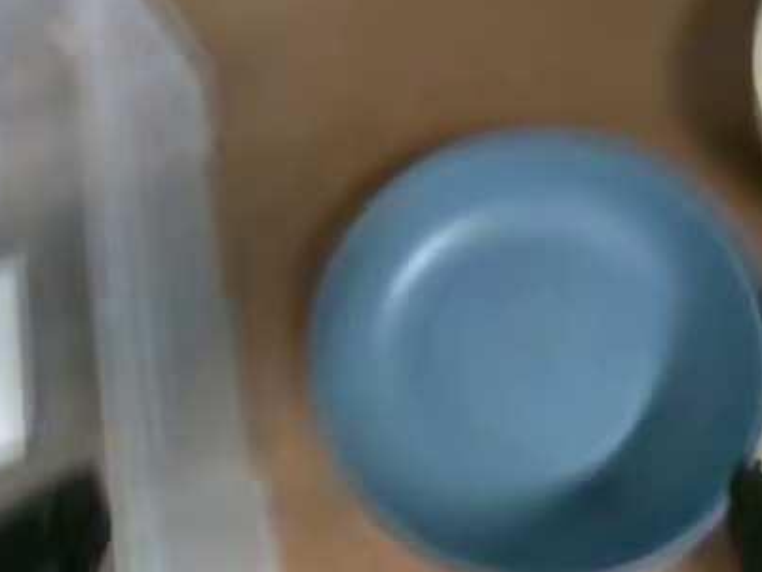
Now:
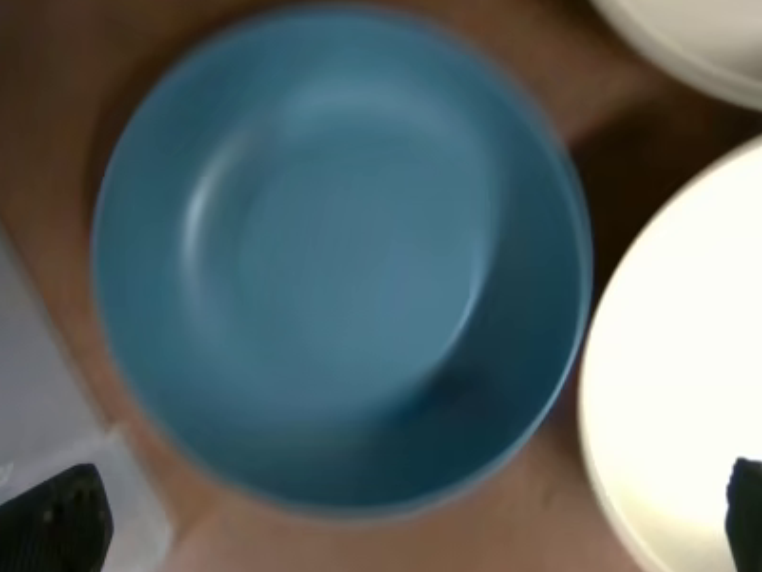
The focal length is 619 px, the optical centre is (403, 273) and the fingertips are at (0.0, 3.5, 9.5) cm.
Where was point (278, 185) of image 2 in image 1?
[475, 278]
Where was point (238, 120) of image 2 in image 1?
[456, 217]
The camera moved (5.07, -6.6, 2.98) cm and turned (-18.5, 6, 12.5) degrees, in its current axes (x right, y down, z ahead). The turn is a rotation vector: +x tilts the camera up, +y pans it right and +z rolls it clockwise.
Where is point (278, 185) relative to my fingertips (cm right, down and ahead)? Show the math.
Same point in image 1: (475, 278)
Lens distortion: small
With the camera's turn undone = (475, 278) rotated by (18.5, -6, -12.5) degrees = (389, 64)
Shift in y = 64 − 185 = -121 px
Pixels from centre = 64 − 273 = -209 px
Depth = (focal length × move down − pixels from centre × move ahead) ÷ shift = (619 × (-6.6) − (-209) × 2.98) ÷ (-121) = (-4085.4 − (-622.82)) ÷ (-121) = -3462.58 ÷ (-121) = 28.6 cm
Right of the camera = (x − centre x) × depth ÷ focal length = (278 − 403) × 28.6 ÷ 619 = -5.8 cm
Down from the camera = (y − centre y) × depth ÷ focal length = (185 − 273) × 28.6 ÷ 619 = -4.1 cm
Offset = (right, down, depth) − fingertips = (-5.8, -4.1, 28.6) − (0.0, 3.5, 9.5) = (-5.8, -7.6, 19.1) cm
Between the fingers? no
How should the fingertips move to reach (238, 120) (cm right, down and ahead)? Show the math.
Same point in image 1: (456, 217)
Lens distortion: small
With the camera's turn undone = (456, 217) rotated by (18.5, -6, -12.5) degrees = (355, 0)
Shift in y = 0 − 120 = -120 px
Pixels from centre = 0 − 273 = -273 px
Depth = (focal length × move down − pixels from centre × move ahead) ÷ shift = (619 × (-6.6) − (-273) × 2.98) ÷ (-120) = (-4085.4 − (-813.54)) ÷ (-120) = -3271.86 ÷ (-120) = 27.3 cm
Right of the camera = (x − centre x) × depth ÷ focal length = (238 − 403) × 27.3 ÷ 619 = -7.3 cm
Down from the camera = (y − centre y) × depth ÷ focal length = (120 − 273) × 27.3 ÷ 619 = -6.7 cm
Offset = (right, down, depth) − fingertips = (-7.3, -6.7, 27.3) − (0.0, 3.5, 9.5) = (-7.3, -10.2, 17.8) cm
Between the fingers? no
